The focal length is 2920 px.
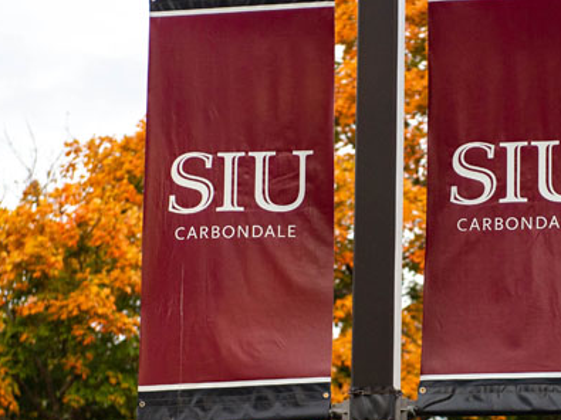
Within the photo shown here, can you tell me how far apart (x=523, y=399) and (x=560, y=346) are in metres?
0.34

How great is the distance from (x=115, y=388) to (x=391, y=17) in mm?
28232

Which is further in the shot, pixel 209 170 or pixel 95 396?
pixel 95 396

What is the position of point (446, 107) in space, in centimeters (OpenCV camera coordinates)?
(85, -53, 1489)

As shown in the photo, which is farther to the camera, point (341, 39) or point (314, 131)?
point (341, 39)

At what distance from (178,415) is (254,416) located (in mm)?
560

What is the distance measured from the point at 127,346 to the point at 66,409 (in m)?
1.56

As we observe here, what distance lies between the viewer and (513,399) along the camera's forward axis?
14.2 metres

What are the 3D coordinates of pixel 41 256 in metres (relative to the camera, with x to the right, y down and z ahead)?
(-3.43, 0.66, 42.10)

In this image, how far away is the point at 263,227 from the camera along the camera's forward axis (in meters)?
14.9

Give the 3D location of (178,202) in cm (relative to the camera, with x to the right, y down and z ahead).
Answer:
(-53, -4, 1523)

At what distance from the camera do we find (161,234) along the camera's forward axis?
15192 mm

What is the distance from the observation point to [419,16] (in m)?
46.6

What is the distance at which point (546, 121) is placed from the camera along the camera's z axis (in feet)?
48.4

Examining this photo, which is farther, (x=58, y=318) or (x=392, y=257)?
(x=58, y=318)

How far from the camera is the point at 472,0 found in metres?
15.2

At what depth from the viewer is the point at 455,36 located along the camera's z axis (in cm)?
1512

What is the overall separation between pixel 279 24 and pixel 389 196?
1.46 meters

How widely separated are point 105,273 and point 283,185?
28551 millimetres

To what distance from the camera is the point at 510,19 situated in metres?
15.1

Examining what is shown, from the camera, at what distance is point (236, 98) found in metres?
15.4
